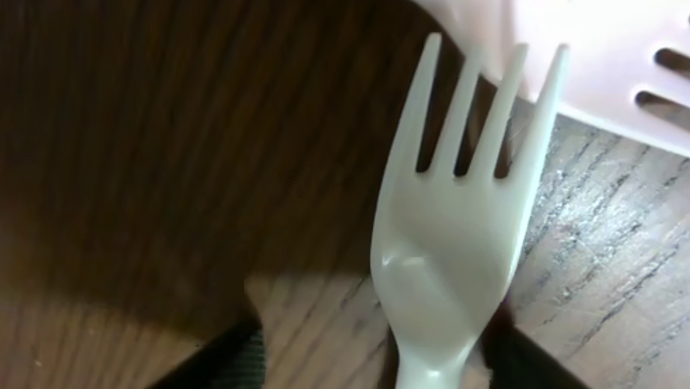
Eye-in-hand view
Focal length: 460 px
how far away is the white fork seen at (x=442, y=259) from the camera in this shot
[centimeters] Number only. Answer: 7.7
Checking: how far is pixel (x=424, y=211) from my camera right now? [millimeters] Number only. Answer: 73
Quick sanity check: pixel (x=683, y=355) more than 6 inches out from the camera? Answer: no
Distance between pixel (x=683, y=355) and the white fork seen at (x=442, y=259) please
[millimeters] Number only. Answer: 60
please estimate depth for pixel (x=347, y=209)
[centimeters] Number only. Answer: 8.0
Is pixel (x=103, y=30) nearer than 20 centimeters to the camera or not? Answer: yes
